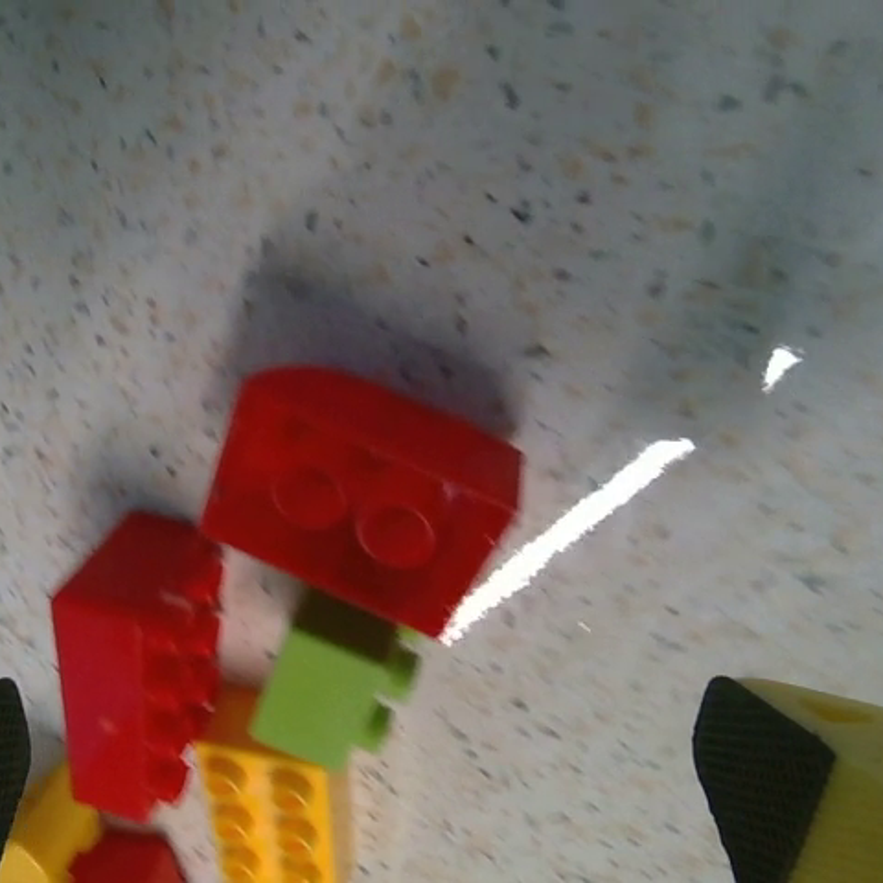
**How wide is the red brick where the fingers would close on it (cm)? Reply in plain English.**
That'd be about 4.7 cm.

